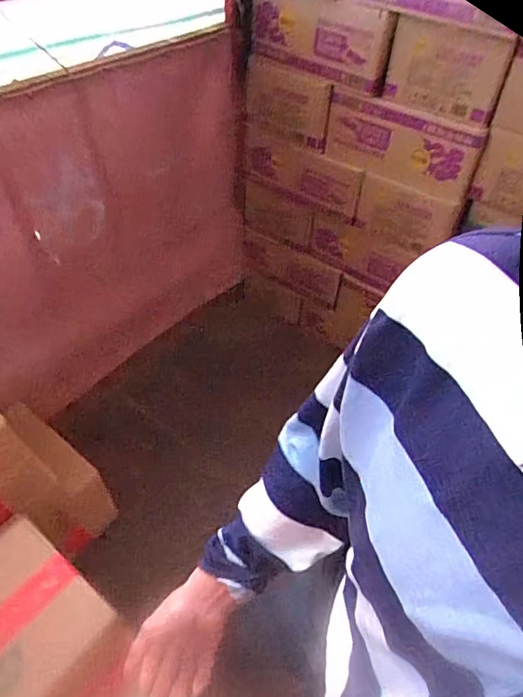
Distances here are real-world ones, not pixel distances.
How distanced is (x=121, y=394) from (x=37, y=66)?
104.7cm

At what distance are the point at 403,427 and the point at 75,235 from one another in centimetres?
128.5

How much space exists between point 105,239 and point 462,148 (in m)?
1.068

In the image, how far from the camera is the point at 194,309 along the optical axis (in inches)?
74.20

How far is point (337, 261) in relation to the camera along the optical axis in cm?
174.5

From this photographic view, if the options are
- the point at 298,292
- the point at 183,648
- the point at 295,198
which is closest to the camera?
the point at 183,648

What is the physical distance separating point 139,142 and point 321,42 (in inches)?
23.02

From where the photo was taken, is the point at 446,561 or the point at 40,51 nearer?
the point at 446,561

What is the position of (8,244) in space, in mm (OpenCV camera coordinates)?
(-625, -257, 1187)

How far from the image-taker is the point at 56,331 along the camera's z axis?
1.499m

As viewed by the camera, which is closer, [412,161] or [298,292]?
[412,161]

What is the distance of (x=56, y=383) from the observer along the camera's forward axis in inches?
61.64

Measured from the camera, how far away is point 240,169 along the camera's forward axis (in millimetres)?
1651

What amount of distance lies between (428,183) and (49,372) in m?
1.307

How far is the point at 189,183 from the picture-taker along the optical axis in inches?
65.41

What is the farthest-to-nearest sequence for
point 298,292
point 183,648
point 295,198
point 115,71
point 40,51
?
point 298,292 > point 295,198 > point 115,71 > point 40,51 > point 183,648

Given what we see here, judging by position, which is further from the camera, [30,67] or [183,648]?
[30,67]

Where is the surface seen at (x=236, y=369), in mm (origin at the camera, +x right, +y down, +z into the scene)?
(-107, 87, 2004)

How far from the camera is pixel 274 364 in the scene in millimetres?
2002

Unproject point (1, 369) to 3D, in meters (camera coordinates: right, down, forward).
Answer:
(-0.767, 0.063, 1.412)

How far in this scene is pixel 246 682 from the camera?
863 mm

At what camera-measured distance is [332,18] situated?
1.288m

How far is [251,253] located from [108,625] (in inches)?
50.56
